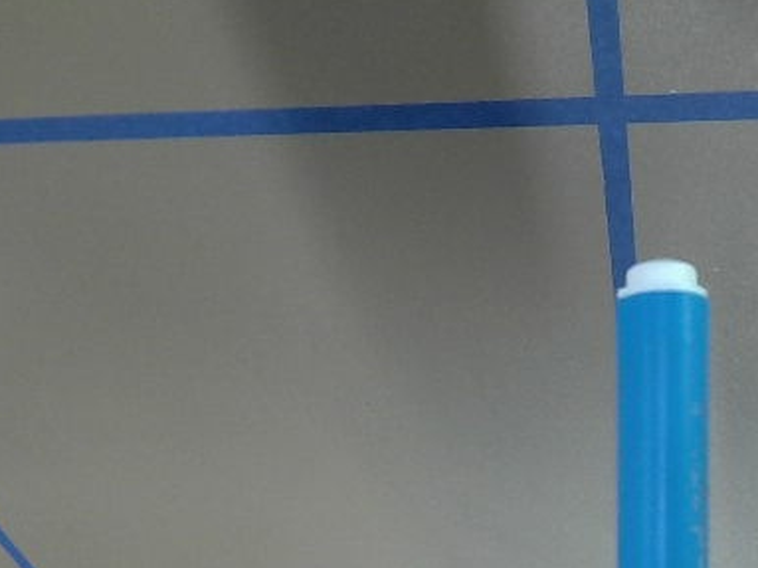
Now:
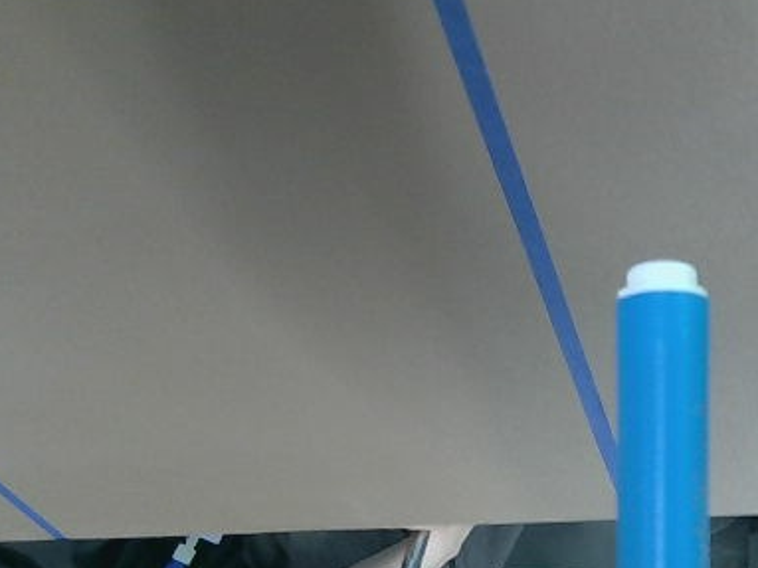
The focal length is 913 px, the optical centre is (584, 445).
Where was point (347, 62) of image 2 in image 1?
[531, 348]
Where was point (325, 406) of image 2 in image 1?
out of view
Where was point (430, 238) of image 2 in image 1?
[555, 472]
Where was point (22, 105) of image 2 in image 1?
[234, 335]
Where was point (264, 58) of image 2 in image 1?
[462, 335]
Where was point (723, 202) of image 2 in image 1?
out of view
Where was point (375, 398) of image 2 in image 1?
out of view
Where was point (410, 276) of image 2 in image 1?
[527, 496]
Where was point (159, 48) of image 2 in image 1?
[375, 316]
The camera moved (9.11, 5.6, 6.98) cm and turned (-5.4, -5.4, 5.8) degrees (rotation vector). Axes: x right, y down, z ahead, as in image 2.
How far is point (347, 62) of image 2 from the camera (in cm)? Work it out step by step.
In image 1: (531, 348)
Lens distortion: small
Without the rotation = (531, 348) rotated by (5.4, 5.4, -5.8) degrees = (603, 262)
Disparity in x = 603 - 347 = 256 px
Pixels from centre = 603 - 584 = 19 px
Depth = (focal length * move right - pixels from centre * move ahead) / disparity = (913 * 9.11 - 19 * 6.98) / 256 = (8317.43 - 132.62) / 256 = 8184.81 / 256 = 32.0 cm
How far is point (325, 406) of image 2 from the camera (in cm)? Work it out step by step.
In image 1: out of view, so can't triangulate
Depth: about 47.7 cm
